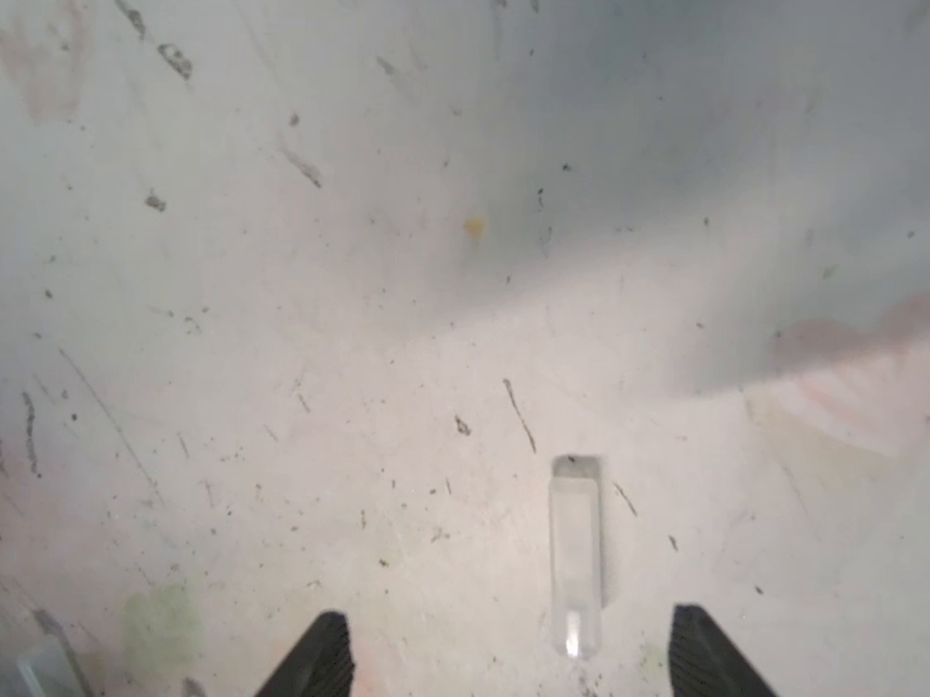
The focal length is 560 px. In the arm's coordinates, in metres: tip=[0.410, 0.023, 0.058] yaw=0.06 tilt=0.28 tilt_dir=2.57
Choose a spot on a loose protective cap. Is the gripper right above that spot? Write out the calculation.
Loose protective cap: pixel (576, 556)
Where the gripper would land: (541, 476)
Error right in the image ≈ 0.010 m
Error up in the image ≈ -0.020 m
Image right, in the arm's axes = (cos(yaw), sin(yaw)) = (cos(0.06), sin(0.06)) = (0.998, 0.060)
Image up, in the arm's axes = (-sin(yaw), cos(yaw)) = (-0.060, 0.998)
Move = error right * image right + error up * image up = 0.010 * (0.998, 0.060) + (-0.020) * (-0.060, 0.998) = (0.011, -0.019) m
New position = tip + move = (0.410, 0.023) + (0.011, -0.019) = (0.421, 0.004) m
Length of the move = sqrt(0.011^2 + (-0.019)^2) = 0.022 m
Lined up (within 0.02 m)? 0.022 >= 0.02, so no
